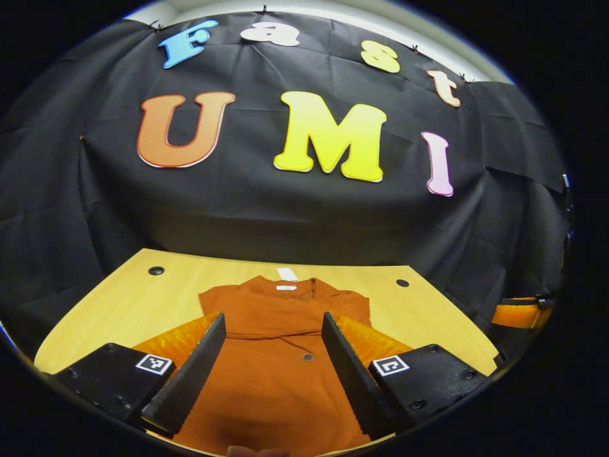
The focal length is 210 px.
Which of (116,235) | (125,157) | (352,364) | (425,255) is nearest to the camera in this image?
(352,364)

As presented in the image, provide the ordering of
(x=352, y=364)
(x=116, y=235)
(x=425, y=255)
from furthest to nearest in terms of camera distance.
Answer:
(x=425, y=255)
(x=116, y=235)
(x=352, y=364)

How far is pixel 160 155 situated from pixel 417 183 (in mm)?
820

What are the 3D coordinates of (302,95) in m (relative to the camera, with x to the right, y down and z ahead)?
(0.010, -0.436, 0.470)

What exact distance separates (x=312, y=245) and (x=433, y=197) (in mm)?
505

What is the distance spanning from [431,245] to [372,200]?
39.7 cm

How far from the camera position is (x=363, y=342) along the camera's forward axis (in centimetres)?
9.7

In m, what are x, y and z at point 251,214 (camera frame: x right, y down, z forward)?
(-0.149, -0.047, 0.558)

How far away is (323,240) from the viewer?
2.109ft

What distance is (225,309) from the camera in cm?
37.7

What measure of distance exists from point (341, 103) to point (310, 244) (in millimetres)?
514

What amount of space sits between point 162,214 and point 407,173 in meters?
0.796

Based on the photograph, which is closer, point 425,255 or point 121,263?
point 121,263

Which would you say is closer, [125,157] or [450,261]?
[125,157]

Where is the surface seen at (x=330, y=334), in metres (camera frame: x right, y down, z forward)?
(0.020, 0.081, 0.120)

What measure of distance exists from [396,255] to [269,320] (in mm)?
555

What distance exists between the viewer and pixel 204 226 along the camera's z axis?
550mm

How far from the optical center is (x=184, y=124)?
0.435 m

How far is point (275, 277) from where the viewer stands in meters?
0.574

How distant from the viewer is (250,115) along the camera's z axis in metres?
0.470

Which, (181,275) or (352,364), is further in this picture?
(181,275)

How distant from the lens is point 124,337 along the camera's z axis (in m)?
0.213

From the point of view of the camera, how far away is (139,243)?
55.0 cm
